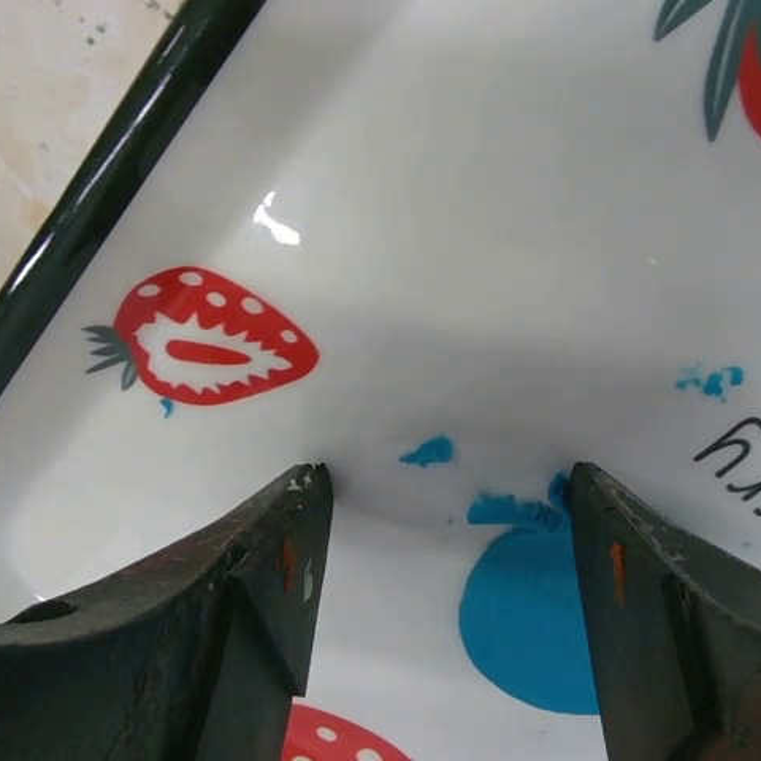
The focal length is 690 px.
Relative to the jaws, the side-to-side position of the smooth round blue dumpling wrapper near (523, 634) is 0.02 m right.
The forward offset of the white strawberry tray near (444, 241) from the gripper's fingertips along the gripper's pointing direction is 0.02 m.
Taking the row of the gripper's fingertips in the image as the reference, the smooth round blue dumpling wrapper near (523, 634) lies below it.
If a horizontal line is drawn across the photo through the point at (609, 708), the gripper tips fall above it.
